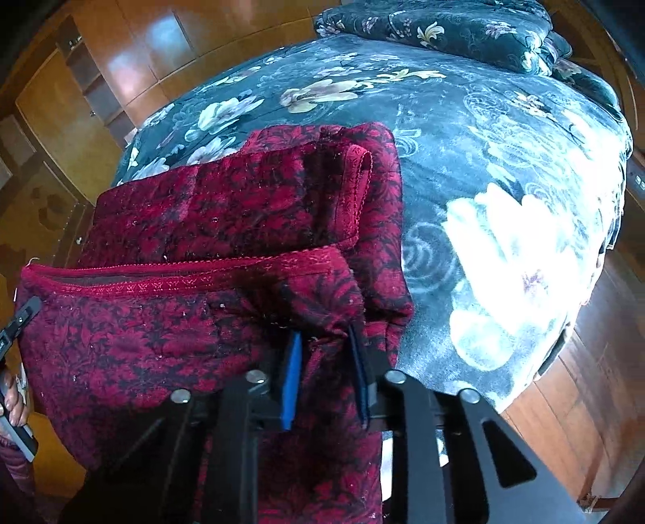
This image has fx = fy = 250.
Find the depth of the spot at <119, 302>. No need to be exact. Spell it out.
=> Fourteen centimetres.
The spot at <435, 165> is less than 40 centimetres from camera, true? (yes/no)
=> Yes.
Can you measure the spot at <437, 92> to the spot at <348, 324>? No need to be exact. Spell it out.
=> Forty centimetres.
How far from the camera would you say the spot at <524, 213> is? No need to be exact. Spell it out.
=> Seventeen centimetres.
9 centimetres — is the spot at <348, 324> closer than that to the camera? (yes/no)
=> No.
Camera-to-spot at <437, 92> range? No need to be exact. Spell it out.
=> Thirty centimetres.
